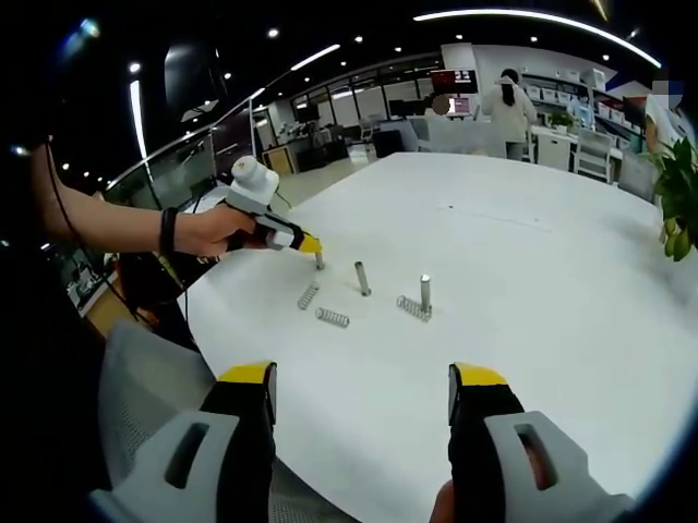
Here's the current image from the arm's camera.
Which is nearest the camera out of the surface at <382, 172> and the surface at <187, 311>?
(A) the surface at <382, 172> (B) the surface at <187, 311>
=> B
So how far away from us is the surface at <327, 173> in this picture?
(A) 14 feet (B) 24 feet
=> A
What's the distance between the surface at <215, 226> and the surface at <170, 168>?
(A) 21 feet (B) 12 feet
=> A
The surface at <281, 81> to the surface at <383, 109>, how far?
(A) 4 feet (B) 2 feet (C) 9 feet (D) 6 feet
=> C
